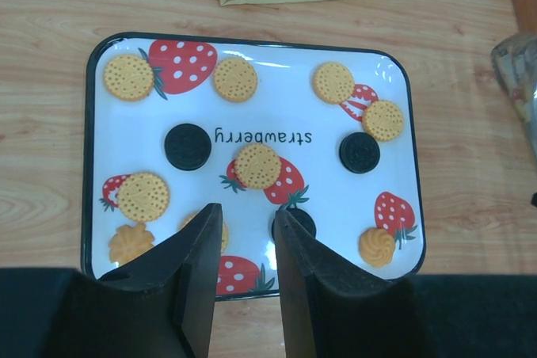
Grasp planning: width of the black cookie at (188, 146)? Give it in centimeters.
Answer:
4.6 centimeters.
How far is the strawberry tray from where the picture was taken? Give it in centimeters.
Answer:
37.8 centimeters.
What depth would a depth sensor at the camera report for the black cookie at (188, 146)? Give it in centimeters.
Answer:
34.7 centimeters.
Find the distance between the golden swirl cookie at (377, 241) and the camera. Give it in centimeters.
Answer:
37.1 centimeters.
